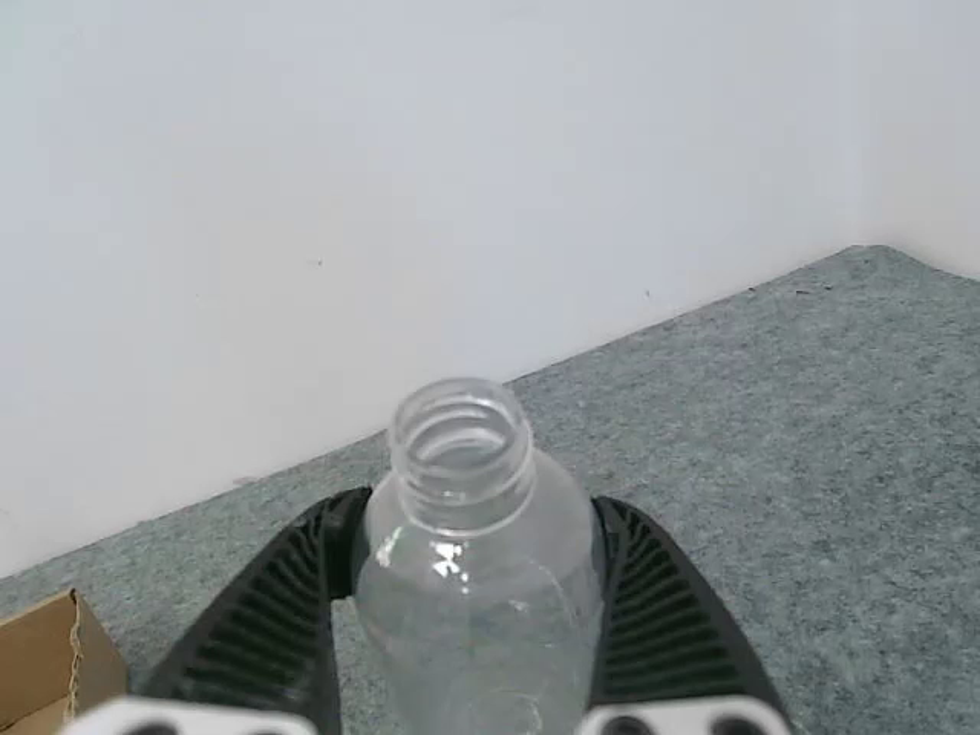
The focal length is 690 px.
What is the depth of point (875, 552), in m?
0.306
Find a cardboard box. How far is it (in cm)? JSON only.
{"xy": [52, 634], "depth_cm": 32.4}
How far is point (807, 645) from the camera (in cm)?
27.3
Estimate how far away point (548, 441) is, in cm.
44.4
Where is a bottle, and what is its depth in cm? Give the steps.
Location: (478, 582)
Edges: (363, 556), (604, 556)
Span in pixels = 604 - 363 = 241 px
Physical span ≈ 4.0 cm
Depth = focal length · physical span / span in pixels = 690 · 4.0 / 241 = 11.5 cm
